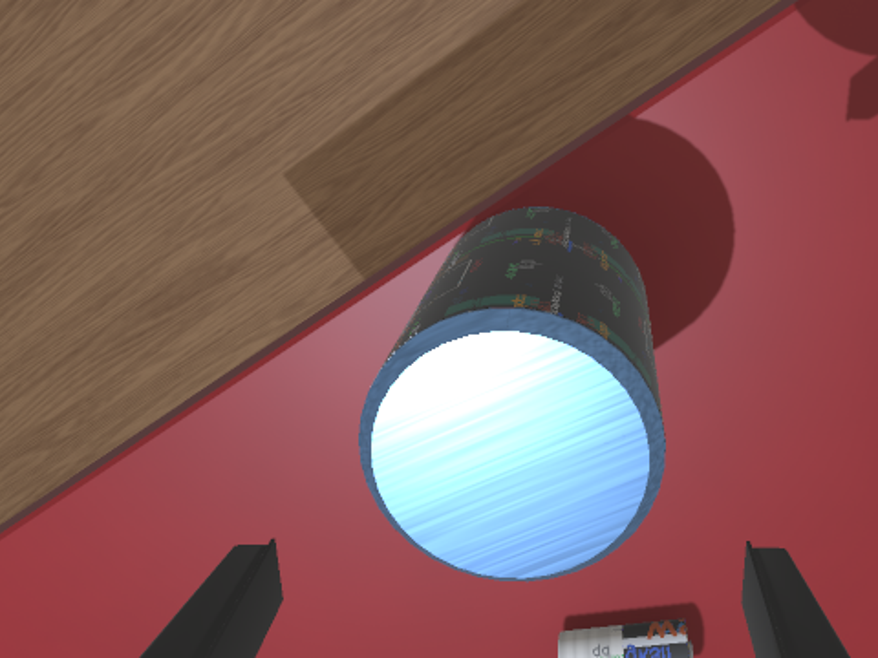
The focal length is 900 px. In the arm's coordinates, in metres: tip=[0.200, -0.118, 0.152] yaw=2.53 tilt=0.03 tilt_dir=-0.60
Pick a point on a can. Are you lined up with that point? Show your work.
Can: pixel (520, 403)
Where the gripper would land: (542, 381)
Gap right in the image ≈ -0.006 m
Gap up in the image ≈ -0.005 m
Image right, in the arm's axes = (cos(yaw), sin(yaw)) = (cos(2.53), sin(2.53)) = (-0.819, 0.574)
Image up, in the arm's axes = (-sin(yaw), cos(yaw)) = (-0.574, -0.819)
Move = gap right * image right + gap up * image up = -0.006 * (-0.819, 0.574) + (-0.005) * (-0.574, -0.819) = (0.008, 0.001) m
New position = tip + move = (0.200, -0.118) + (0.008, 0.001) = (0.208, -0.117) m
Distance to move = sqrt(0.008^2 + 0.001^2) = 0.008 m
Lined up (within 0.02 m)? 0.008 < 0.02, so yes
